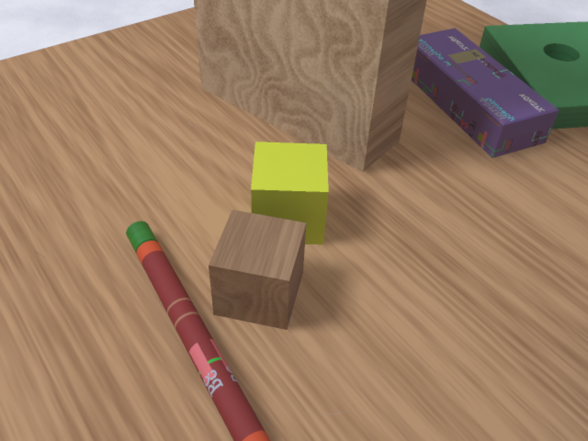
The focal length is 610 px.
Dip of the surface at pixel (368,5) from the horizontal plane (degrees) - 90 degrees
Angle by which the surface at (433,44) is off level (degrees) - 0 degrees
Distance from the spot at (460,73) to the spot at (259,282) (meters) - 0.171 m
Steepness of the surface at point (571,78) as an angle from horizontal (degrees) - 0 degrees
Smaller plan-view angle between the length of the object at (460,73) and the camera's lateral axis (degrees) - 66 degrees
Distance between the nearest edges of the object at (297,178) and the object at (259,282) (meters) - 0.011 m
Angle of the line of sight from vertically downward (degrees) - 45 degrees
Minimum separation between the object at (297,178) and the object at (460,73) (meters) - 0.088 m
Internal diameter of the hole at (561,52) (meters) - 0.020 m
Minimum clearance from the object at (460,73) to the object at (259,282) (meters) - 0.118 m
